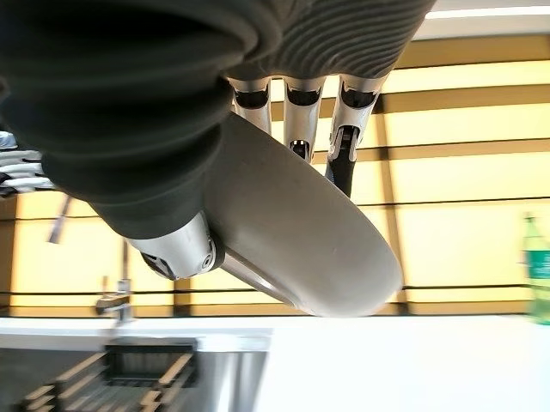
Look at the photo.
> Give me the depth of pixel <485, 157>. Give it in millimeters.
Depth: 756 millimeters.
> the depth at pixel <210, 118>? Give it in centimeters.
Roughly 6.2 centimeters.
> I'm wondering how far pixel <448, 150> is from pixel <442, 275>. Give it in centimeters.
roughly 35.1 centimeters
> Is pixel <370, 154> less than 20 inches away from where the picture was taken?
no
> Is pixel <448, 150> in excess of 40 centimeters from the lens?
yes
